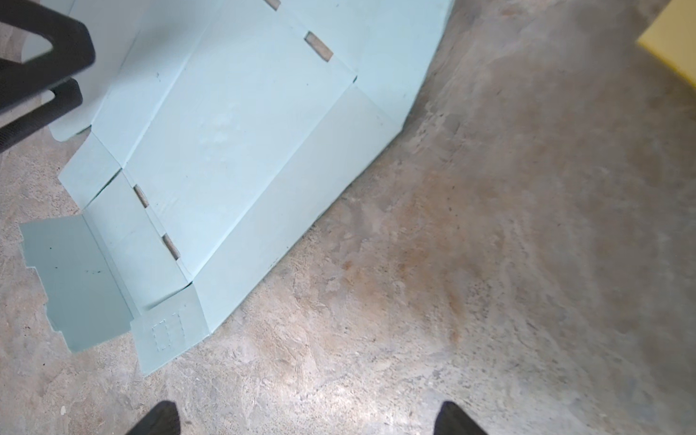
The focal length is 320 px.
<question>For this image, is the sheet located at column 236, row 119 less than 0.3m away from the camera?
1. No
2. Yes</question>
<answer>2</answer>
<question>For this image, is the surface at column 593, row 172 less than 0.08m away from the camera?
1. No
2. Yes</question>
<answer>1</answer>
<question>For this image, is the surface at column 535, row 32 less than 0.2m away from the camera?
1. No
2. Yes</question>
<answer>2</answer>
<question>For this image, is the surface at column 343, row 308 less than 0.09m away from the camera?
1. Yes
2. No</question>
<answer>2</answer>
<question>For this image, is the surface at column 563, row 329 less than 0.1m away from the camera?
1. Yes
2. No</question>
<answer>2</answer>
